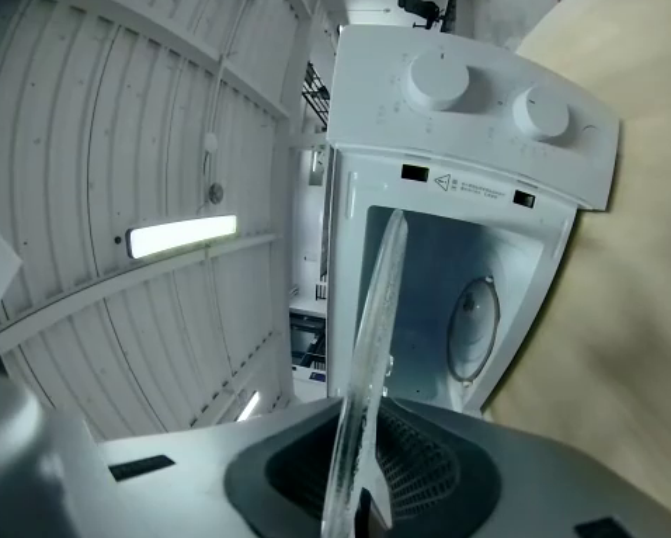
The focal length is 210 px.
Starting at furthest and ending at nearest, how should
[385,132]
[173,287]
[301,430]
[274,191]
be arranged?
[274,191] → [173,287] → [385,132] → [301,430]

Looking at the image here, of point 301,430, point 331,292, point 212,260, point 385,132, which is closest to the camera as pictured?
point 301,430

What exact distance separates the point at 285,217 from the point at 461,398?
3576 millimetres

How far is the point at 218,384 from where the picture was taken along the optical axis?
8.376ft

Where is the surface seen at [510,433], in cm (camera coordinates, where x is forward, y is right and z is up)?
(4.6, 6.0, -5.7)

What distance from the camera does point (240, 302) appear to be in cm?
304.4

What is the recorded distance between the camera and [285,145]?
3166mm

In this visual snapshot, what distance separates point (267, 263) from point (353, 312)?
11.941 ft

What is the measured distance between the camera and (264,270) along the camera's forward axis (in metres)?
3.60

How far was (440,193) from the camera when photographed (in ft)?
0.57

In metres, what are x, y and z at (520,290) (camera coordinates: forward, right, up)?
(0.191, 0.214, -0.020)

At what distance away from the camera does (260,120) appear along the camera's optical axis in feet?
9.04

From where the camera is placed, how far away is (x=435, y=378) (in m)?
0.33

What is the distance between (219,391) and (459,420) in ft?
11.26

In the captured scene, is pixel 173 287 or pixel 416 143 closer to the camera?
pixel 416 143

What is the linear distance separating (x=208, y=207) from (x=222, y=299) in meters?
1.15

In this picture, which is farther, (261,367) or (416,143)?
(261,367)

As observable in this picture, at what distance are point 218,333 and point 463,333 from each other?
2958 millimetres

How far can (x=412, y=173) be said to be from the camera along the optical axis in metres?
0.17

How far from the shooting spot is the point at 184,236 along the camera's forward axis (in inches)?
64.23

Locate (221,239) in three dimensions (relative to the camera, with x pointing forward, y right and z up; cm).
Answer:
(240.4, -133.8, 36.0)

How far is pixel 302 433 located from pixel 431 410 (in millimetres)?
55

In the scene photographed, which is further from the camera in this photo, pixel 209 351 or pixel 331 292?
pixel 209 351
